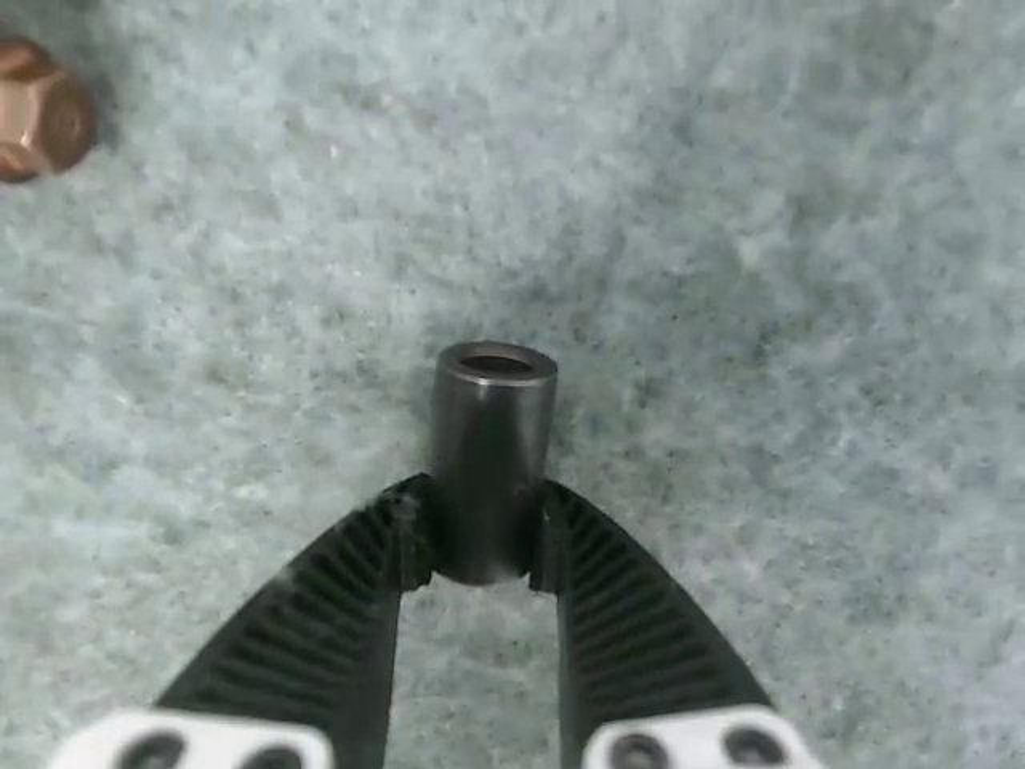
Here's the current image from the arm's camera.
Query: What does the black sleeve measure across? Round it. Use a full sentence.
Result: The black sleeve is roughly 2 cm across.
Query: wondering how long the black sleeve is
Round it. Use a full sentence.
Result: In the real world, the longest dimension of the black sleeve is about 4 cm.
